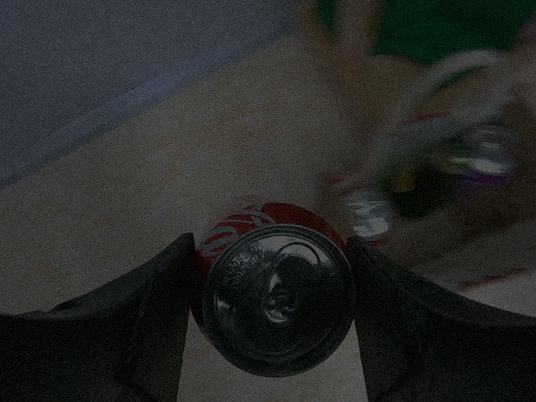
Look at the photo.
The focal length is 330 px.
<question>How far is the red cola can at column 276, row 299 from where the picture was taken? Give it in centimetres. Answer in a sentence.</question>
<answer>It's roughly 11.2 cm from the lens.</answer>
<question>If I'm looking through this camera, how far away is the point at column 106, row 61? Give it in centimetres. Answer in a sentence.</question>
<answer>It's 45.6 cm away.</answer>
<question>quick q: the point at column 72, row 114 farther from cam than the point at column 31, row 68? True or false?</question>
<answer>true</answer>
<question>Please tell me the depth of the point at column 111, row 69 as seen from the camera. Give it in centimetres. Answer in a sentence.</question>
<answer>The point at column 111, row 69 sits about 47.1 cm away.</answer>
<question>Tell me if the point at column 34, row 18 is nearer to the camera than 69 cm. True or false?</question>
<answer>true</answer>
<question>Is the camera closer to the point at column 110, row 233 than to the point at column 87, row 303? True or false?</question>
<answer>false</answer>
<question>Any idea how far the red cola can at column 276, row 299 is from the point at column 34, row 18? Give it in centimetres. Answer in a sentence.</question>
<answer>It comes to 43.8 cm.</answer>
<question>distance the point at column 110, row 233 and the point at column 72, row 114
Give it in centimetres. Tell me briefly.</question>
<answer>~20.0 cm</answer>
